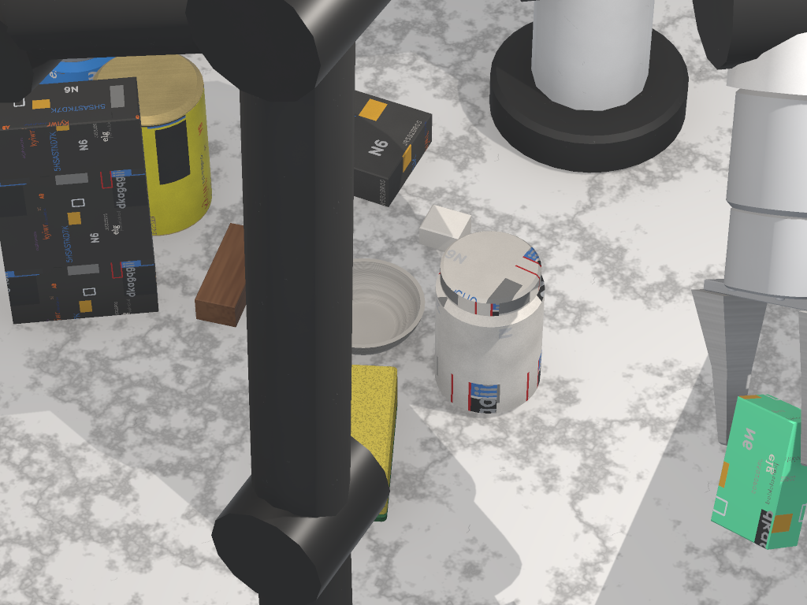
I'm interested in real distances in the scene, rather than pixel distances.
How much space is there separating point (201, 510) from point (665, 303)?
344mm

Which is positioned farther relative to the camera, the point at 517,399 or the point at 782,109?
the point at 517,399

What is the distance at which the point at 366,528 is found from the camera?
4.665ft

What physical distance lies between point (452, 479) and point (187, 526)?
16.7 cm

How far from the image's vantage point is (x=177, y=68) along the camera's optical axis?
1775mm

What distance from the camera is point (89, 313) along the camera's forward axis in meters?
1.77

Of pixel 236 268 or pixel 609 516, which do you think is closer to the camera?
pixel 609 516

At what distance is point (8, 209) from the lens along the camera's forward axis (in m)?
1.69

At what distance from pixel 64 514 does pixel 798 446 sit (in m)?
0.48

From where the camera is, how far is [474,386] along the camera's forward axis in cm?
169.0

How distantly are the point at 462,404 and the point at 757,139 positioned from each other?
367 mm

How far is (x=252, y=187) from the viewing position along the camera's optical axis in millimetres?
1219

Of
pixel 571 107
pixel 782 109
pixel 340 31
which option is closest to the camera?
pixel 340 31

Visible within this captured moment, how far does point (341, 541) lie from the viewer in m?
1.40

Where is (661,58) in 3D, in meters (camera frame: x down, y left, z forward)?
(-0.171, -0.181, 1.893)

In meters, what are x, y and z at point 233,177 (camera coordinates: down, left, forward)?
(-0.086, 0.117, 1.862)

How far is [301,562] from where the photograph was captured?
1.38 meters
